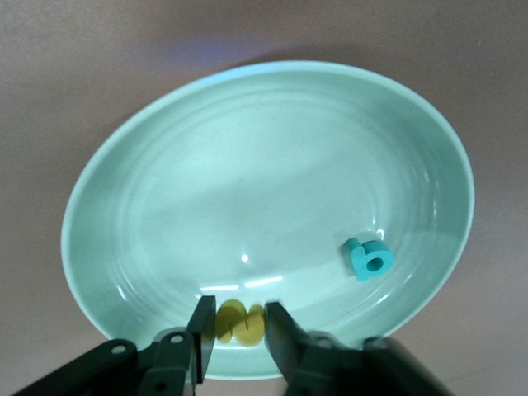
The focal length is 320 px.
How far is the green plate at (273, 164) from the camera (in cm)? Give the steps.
Real size ~ 18.0 cm
Edge pixels: (67, 206), (474, 201)
Size in the image = sqrt((474 - 67)**2 + (206 - 201)**2) = 407 px
Distance = focal length * real size / size in the image = 320 * 18.0 / 407 = 14.2 cm
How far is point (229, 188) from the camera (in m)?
0.155
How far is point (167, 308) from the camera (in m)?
0.188
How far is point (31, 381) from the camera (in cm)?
22.2
